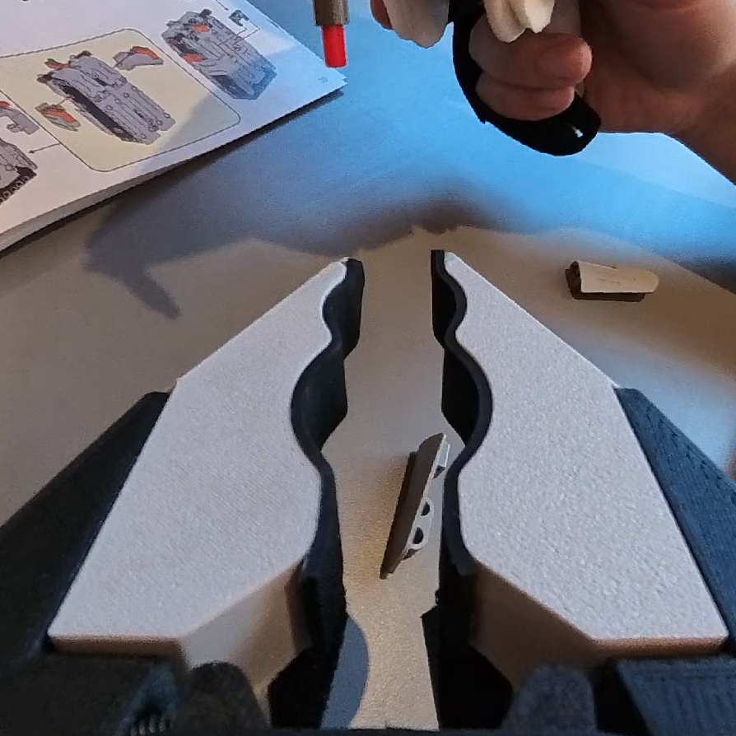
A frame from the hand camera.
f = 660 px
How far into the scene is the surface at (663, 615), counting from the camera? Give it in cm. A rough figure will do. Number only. 7
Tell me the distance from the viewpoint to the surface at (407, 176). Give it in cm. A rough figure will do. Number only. 26
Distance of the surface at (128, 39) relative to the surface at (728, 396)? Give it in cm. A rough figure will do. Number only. 27
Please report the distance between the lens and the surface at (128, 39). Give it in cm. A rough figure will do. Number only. 25
